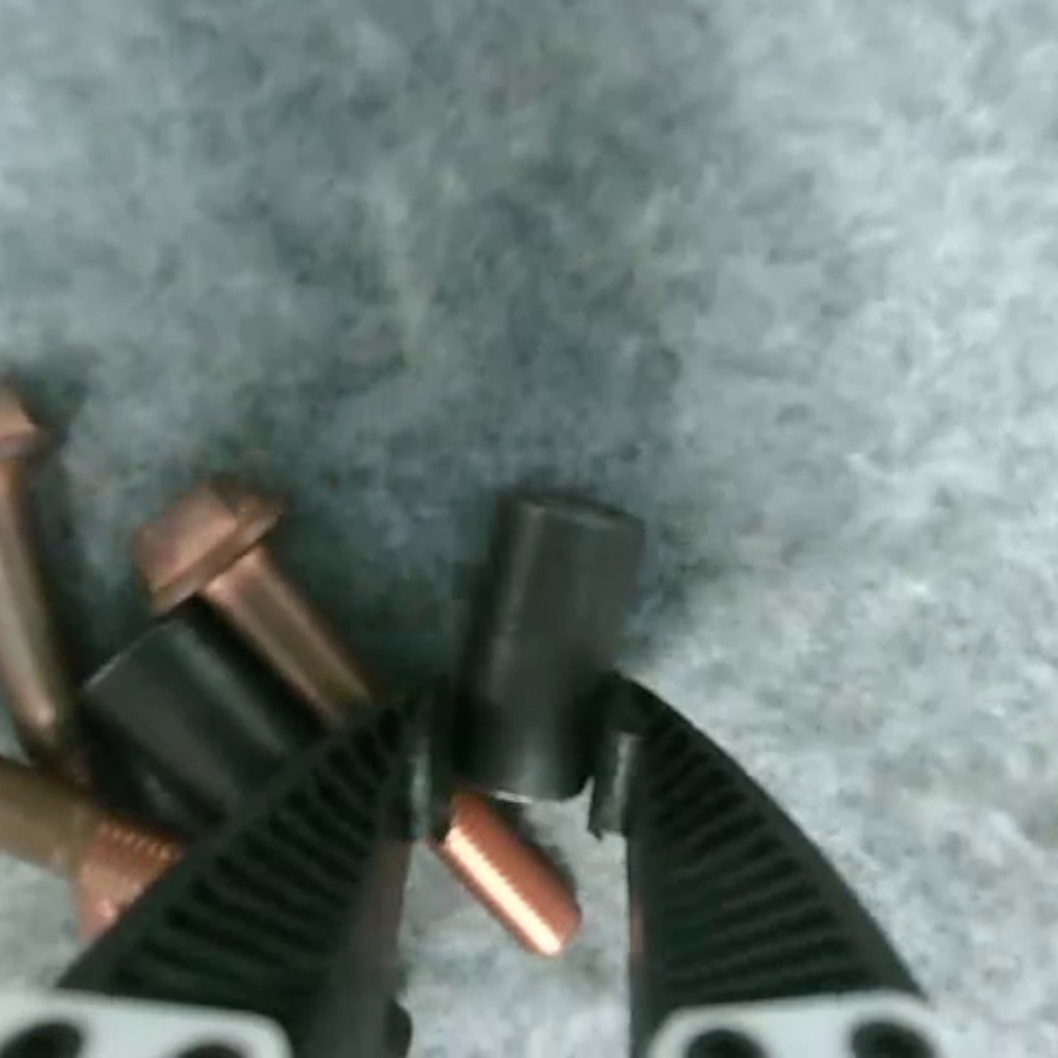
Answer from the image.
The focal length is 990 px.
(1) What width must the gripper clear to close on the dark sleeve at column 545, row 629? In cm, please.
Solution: 1.7
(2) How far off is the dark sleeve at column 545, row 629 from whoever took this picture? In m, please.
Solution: 0.110
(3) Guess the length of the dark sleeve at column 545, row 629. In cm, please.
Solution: 3.5
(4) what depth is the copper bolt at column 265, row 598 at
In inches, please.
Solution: 4.5
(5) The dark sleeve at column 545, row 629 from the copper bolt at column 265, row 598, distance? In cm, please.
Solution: 3.3
